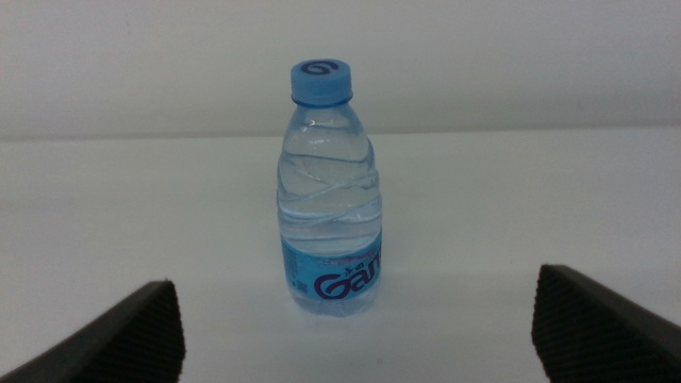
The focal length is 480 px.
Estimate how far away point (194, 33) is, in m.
0.520
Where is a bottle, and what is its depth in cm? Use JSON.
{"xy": [330, 205], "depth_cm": 26.2}
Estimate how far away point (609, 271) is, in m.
0.355
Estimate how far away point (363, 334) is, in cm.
31.0
